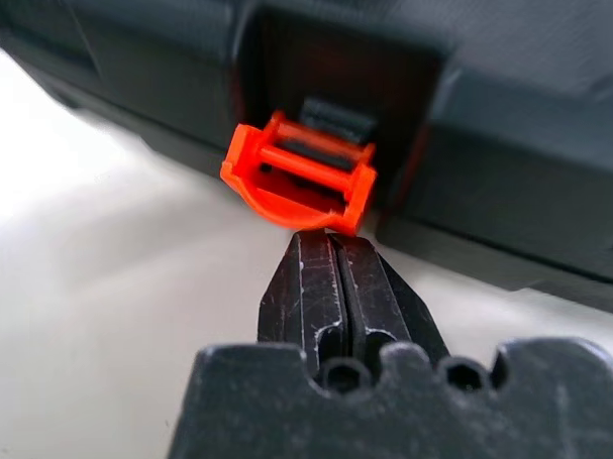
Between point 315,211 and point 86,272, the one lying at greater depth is point 86,272.
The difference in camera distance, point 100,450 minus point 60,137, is -4.0 cm.
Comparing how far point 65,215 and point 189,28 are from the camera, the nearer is point 189,28.
